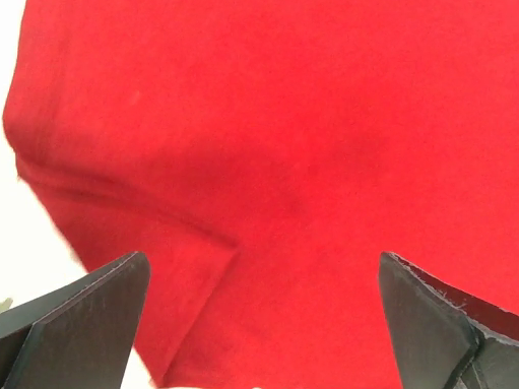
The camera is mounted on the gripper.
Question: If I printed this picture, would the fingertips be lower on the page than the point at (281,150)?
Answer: Yes

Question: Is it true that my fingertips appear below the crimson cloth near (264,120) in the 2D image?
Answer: Yes

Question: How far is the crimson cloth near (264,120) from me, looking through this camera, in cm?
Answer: About 24.5 centimeters

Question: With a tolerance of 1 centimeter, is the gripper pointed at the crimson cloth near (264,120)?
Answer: No

